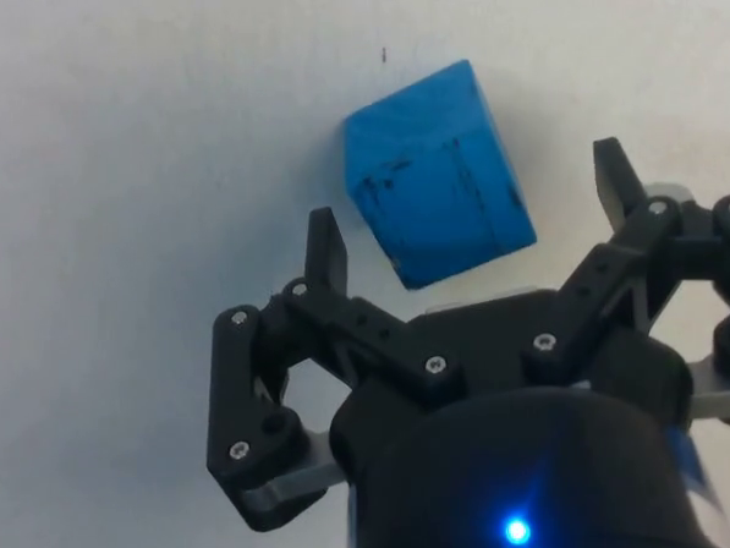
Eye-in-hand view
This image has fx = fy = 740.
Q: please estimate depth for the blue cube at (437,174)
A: Looks like 233 mm.
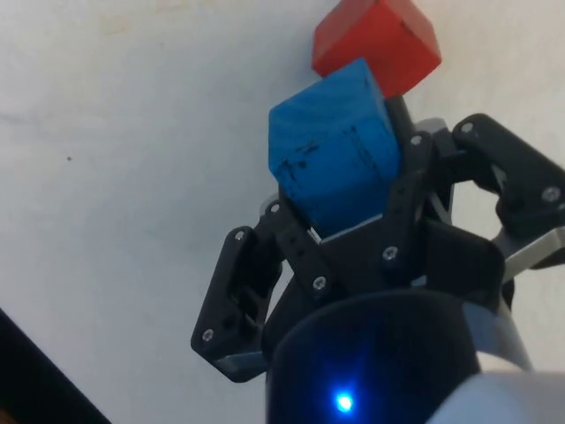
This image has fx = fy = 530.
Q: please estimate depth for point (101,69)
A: Looks like 355 mm.
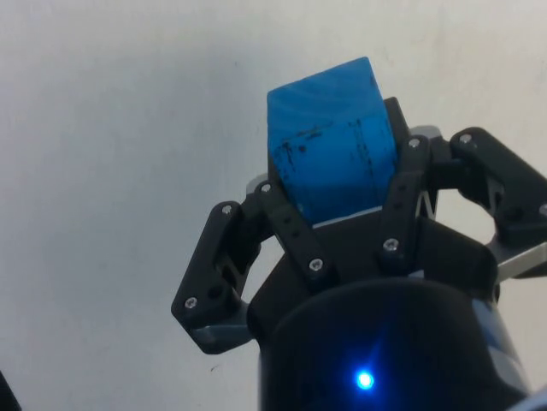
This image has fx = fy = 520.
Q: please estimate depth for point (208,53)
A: Looks like 371 mm.
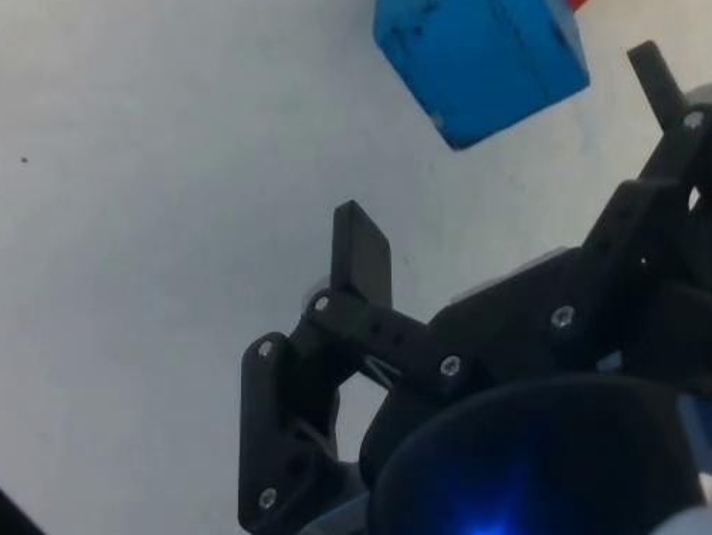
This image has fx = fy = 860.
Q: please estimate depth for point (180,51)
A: Looks like 377 mm.
